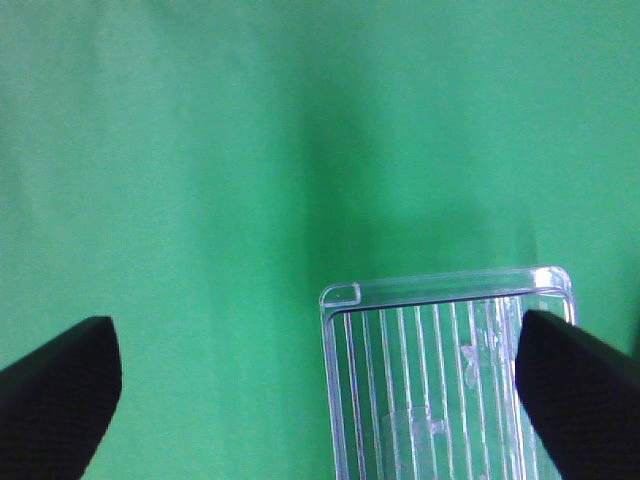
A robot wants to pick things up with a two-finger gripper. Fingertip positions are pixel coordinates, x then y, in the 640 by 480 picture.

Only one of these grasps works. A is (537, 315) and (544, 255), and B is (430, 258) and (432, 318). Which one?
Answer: B

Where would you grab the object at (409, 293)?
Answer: [[431, 258], [432, 317]]

